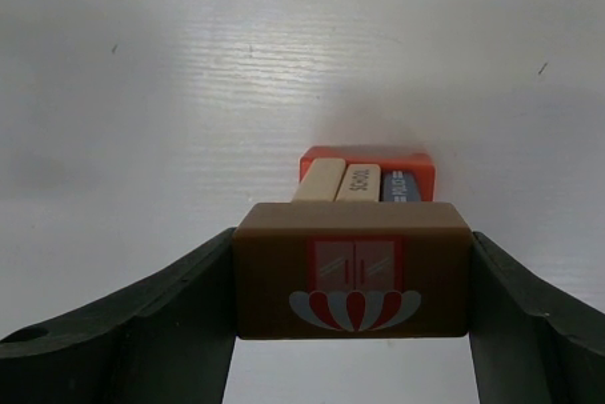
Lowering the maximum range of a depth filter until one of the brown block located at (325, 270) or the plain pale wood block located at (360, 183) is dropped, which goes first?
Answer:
the plain pale wood block
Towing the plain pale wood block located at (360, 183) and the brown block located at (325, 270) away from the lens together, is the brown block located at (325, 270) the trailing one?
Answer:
yes
